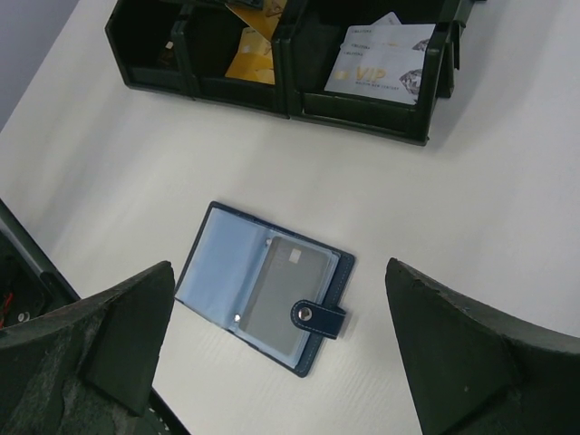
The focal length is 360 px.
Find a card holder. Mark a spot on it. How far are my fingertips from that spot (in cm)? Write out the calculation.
Where the fingertips would meet: pixel (281, 268), depth ≈ 14.9 cm
Card holder: pixel (266, 283), depth ≈ 30.3 cm
Ahead = object depth - fingertip depth = 30.3 - 14.9 = 15.4 cm
Right of the fingertips ≈ -1.6 cm
Down from the fingertips ≈ 3.3 cm
Total distance = √(ahead² + right² + down²) = √(15.4² + (-1.6)² + 3.3²) = 15.8 cm
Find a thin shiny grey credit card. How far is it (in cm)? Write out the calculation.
Pixel: (293, 272)
Opposite edges: (266, 344), (305, 245)
Size in pixels = √((305 - 266)² + (344 - 245)²) = 106 px
True size ≈ 8.7 cm
Depth = focal length × true size / size in pixels = 360 × 8.7 / 106 = 29.5 cm
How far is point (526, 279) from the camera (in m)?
0.231
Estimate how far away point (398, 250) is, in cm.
27.1
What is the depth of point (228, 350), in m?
0.311
